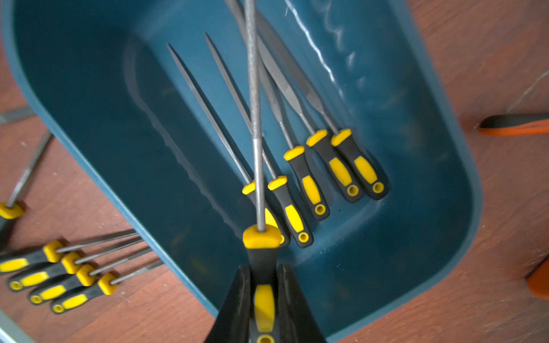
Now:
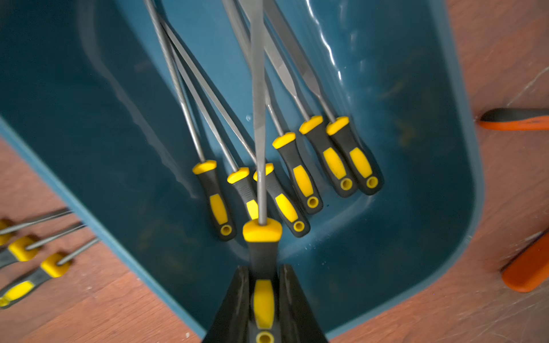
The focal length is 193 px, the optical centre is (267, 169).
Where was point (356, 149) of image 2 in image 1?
[360, 158]
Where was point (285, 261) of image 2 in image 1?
[300, 265]
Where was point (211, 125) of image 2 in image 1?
[225, 144]
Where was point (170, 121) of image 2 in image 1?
[195, 142]
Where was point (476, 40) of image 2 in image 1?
[467, 55]
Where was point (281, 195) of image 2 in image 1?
[291, 204]
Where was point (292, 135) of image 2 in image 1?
[301, 149]
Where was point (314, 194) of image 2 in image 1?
[321, 201]
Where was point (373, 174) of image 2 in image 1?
[378, 180]
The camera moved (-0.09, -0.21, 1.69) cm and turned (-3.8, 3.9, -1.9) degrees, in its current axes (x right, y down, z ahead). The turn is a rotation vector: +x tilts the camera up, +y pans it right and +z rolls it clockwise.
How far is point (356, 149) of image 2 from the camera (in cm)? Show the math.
Match in image 1: (360, 158)
Lens distortion: small
With the camera's turn undone = (360, 158) rotated by (3.8, -3.9, 1.9) degrees = (345, 148)
Shift in x = 345 - 356 = -11 px
Pixels from centre = 345 - 267 = 78 px
Depth = (focal length · move right - pixels from centre · move ahead) / shift = (193 · (-0.09) - 78 · 1.69) / (-11) = (-17.37 - 131.82) / (-11) = -149.19 / (-11) = 13.6 cm
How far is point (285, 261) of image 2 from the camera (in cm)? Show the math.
Match in image 1: (300, 265)
Lens distortion: small, but non-square pixels can throw off triangulation
Depth by eye ≈ 16.3 cm
